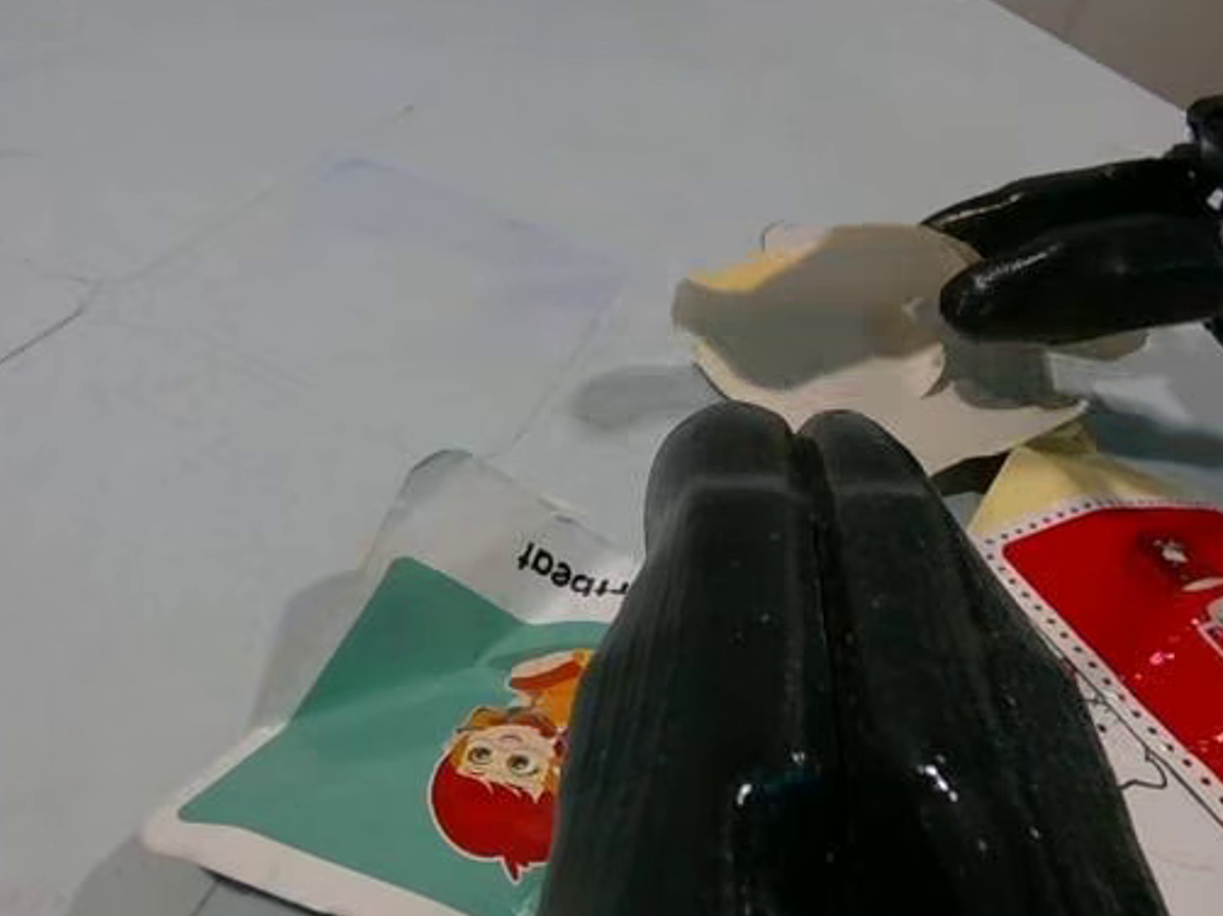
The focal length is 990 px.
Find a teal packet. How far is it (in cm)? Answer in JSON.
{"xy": [393, 753], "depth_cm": 14.5}
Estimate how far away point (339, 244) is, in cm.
28.0
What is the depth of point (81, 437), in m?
0.20
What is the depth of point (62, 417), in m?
0.20
